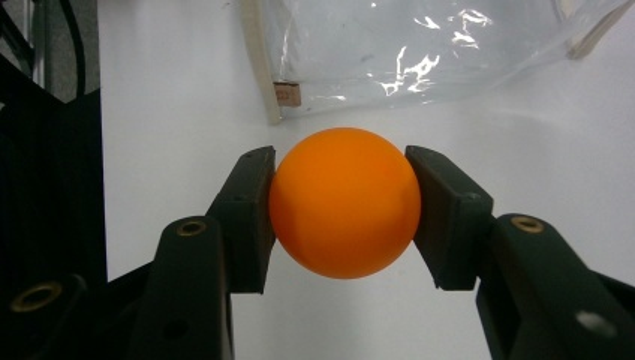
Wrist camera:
### Test: the ball width greater than 0.018 m? (yes/no)
yes

### Where along the depth axis is the ball, counting from the camera?
0.085 m

